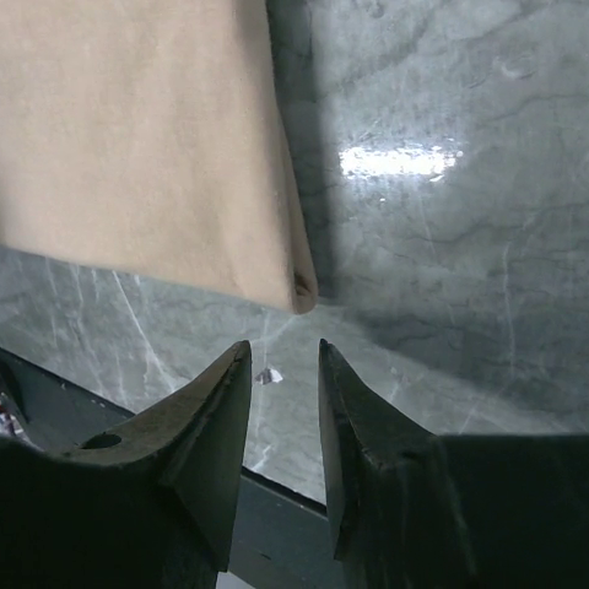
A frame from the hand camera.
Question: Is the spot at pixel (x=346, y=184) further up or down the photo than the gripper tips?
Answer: Up.

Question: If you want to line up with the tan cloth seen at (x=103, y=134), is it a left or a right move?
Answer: Left.

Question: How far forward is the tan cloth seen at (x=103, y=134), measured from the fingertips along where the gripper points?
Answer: Approx. 0.075 m.

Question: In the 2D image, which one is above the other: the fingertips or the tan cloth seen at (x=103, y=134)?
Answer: The tan cloth seen at (x=103, y=134).

